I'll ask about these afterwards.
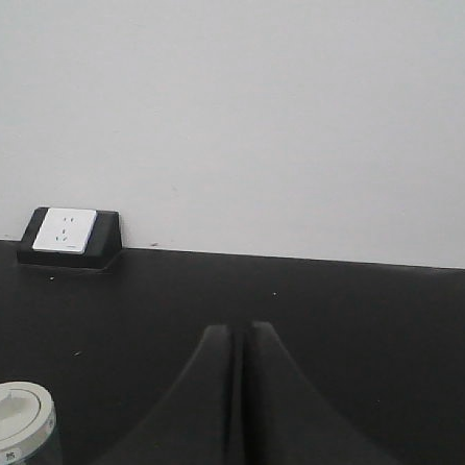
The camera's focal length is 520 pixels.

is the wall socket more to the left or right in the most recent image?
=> left
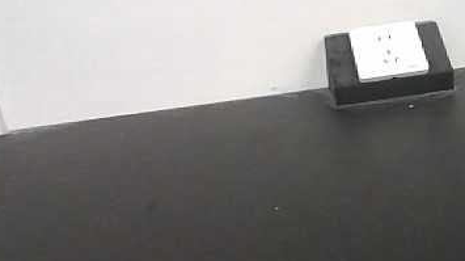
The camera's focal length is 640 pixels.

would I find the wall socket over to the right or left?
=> right
